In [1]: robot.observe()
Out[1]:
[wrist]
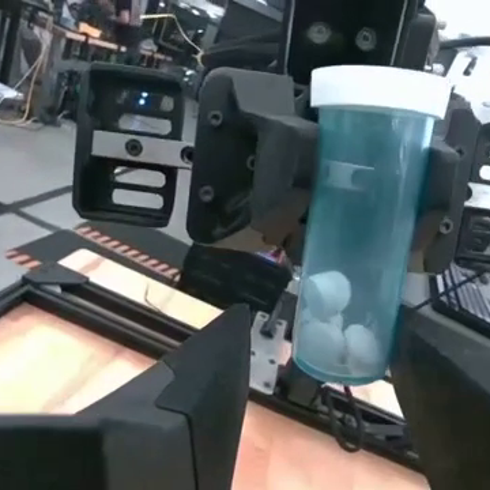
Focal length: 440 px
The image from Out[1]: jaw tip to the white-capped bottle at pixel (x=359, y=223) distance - 34 millimetres.
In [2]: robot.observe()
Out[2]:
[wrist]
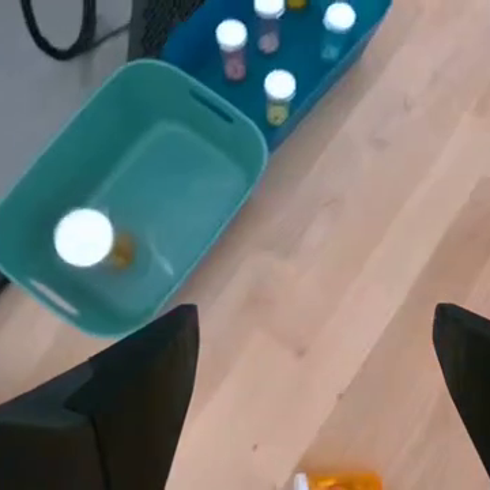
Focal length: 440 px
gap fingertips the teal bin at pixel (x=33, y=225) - 334 millimetres.
